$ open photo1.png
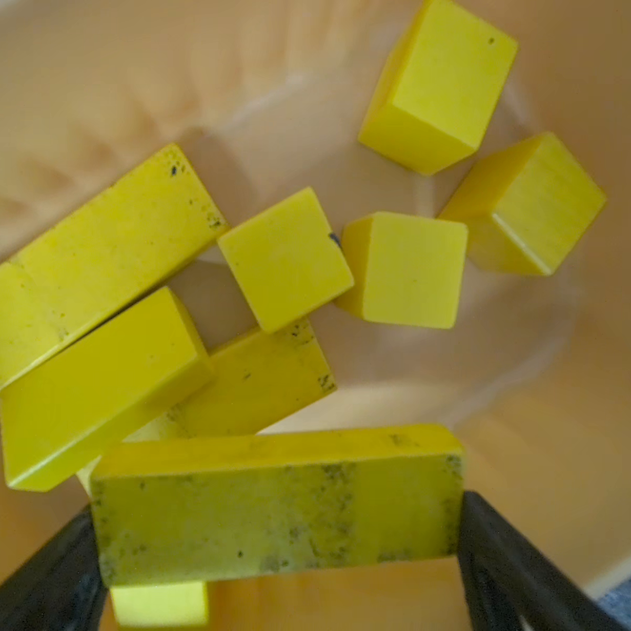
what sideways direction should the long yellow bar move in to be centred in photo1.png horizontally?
Right.
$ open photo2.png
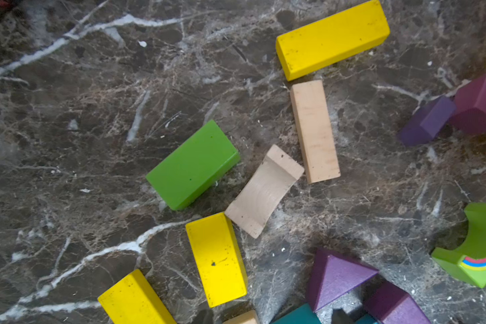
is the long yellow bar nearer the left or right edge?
Right.
